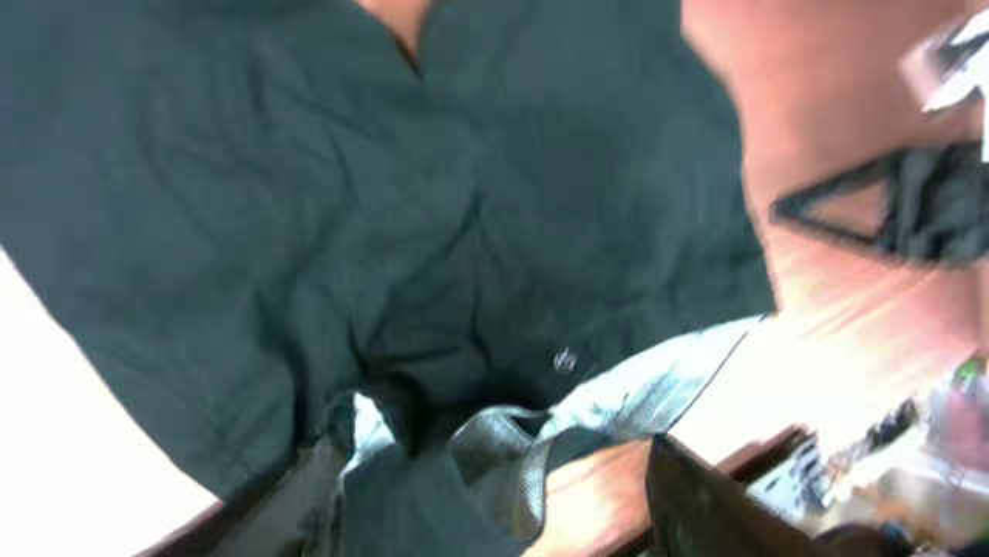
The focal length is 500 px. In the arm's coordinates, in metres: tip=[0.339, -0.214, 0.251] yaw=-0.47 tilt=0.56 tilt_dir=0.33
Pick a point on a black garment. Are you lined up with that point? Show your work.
Black garment: at (314, 223)
Going straight down, the gripper lands at: (337, 304)
Offset right in the picture ≈ -0.014 m
Offset up in the picture ≈ 0.054 m
Picture right, in the arm's axes = (cos(yaw), sin(yaw)) = (cos(-0.47), sin(-0.47)) = (0.892, -0.453)
Picture up, in the arm's axes = (-sin(yaw), cos(yaw)) = (0.453, 0.892)
Move = offset right · picture right + offset up · picture up = -0.014 · (0.892, -0.453) + 0.054 · (0.453, 0.892) = (0.012, 0.055) m
New position = tip + move = (0.339, -0.214) + (0.012, 0.055) = (0.351, -0.159) m
Distance to move = √(0.012² + 0.055²) = 0.056 m
Lined up (within 0.02 m)? 0.056 ≥ 0.02, so no
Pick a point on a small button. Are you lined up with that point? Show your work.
Small button: at (564, 361)
Going straight down, the gripper lands at: (337, 304)
Offset right in the picture ≈ 0.168 m
Offset up in the picture ≈ -0.048 m
Picture right, in the arm's axes = (cos(yaw), sin(yaw)) = (cos(-0.47), sin(-0.47)) = (0.892, -0.453)
Picture up, in the arm's axes = (-sin(yaw), cos(yaw)) = (0.453, 0.892)
Move = offset right · picture right + offset up · picture up = 0.168 · (0.892, -0.453) + (-0.048) · (0.453, 0.892) = (0.128, -0.119) m
New position = tip + move = (0.339, -0.214) + (0.128, -0.119) = (0.467, -0.333) m
Distance to move = √(0.128² + (-0.119)²) = 0.175 m
Lined up (within 0.02 m)? 0.175 ≥ 0.02, so no
